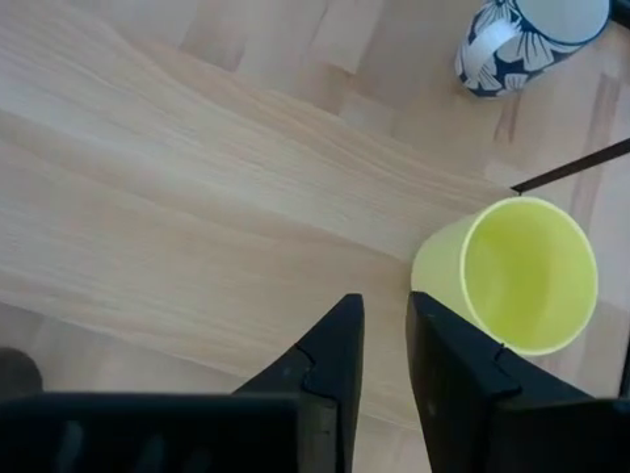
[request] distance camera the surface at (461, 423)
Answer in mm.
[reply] Maybe 66 mm.
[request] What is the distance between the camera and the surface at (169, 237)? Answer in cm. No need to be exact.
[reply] The surface at (169, 237) sits about 29 cm away.
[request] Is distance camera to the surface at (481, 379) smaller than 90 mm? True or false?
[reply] True
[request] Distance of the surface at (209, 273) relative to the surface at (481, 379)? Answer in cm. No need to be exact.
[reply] My estimate is 25 cm.
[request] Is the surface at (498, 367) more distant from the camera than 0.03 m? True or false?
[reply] True
